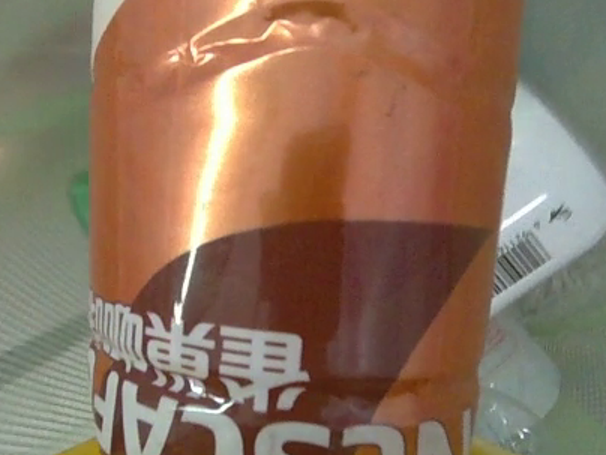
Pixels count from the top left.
distance from the surface at (9, 140) to the surface at (113, 47) is roughly 0.13m
Between the surface at (45, 442) and the surface at (125, 215), the more distant from the lens is the surface at (45, 442).
The surface at (116, 316) sits 0.06m from the camera.
In the real scene, the surface at (57, 299) and the surface at (116, 316) are separated by 0.17m, point to point.
Between the surface at (113, 47) and the surface at (9, 140), the greater distance from the camera belongs to the surface at (9, 140).
Going straight from the surface at (45, 442) to the surface at (125, 215) covers 0.16m.
In camera coordinates, the surface at (60, 428) has a depth of 0.20m.
